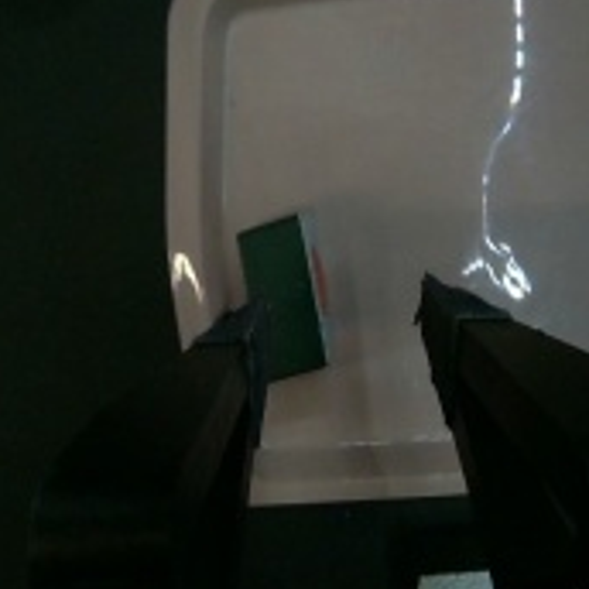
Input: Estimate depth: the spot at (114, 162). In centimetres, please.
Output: Depth: 23.5 cm.
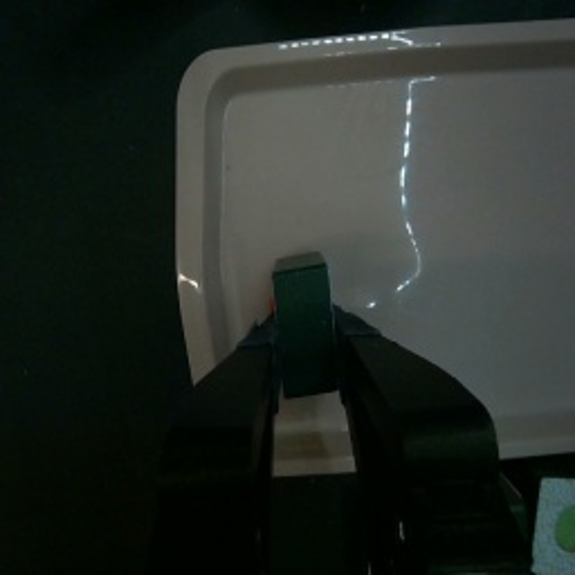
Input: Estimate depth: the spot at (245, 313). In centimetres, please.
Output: Depth: 17.9 cm.
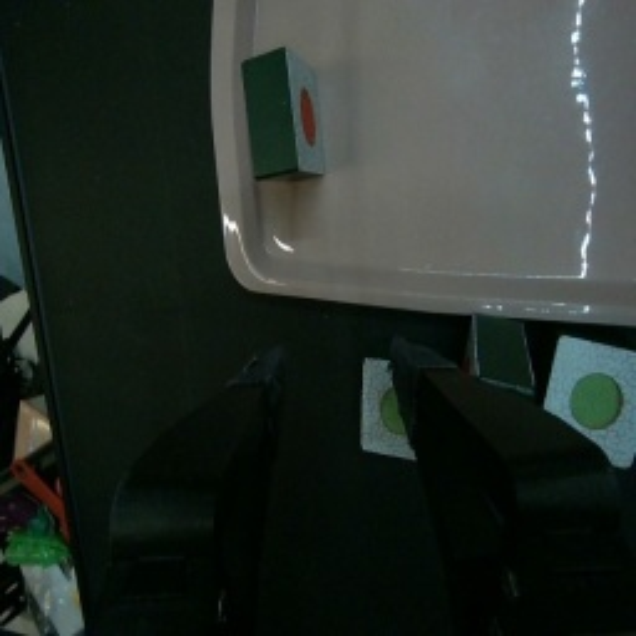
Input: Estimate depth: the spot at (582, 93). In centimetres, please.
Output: Depth: 16.8 cm.
